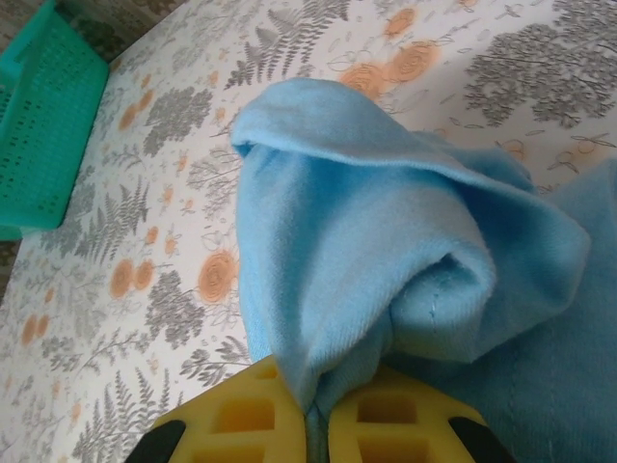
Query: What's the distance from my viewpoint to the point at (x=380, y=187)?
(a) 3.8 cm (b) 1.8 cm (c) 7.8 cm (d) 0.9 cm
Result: (c)
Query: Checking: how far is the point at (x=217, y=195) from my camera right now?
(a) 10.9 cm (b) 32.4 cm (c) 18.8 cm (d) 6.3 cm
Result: (b)
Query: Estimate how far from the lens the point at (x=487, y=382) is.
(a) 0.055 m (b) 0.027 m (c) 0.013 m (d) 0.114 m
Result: (d)
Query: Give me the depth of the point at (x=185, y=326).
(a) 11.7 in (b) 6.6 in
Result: (a)
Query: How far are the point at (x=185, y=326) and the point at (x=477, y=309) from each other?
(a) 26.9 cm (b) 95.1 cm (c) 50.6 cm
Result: (a)
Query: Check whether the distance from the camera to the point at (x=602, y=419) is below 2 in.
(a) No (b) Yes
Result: (a)
